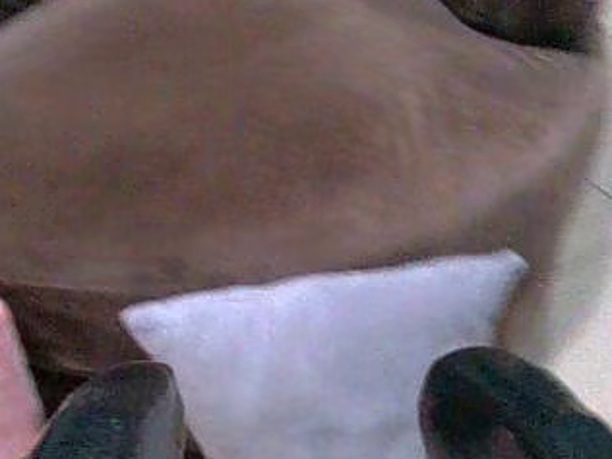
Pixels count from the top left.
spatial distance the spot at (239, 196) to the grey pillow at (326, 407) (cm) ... 19
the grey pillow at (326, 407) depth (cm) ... 54
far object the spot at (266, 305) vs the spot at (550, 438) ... spot at (266, 305)
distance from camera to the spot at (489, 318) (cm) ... 57
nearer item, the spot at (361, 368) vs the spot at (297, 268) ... spot at (361, 368)
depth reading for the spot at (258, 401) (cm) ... 55
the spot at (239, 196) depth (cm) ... 65
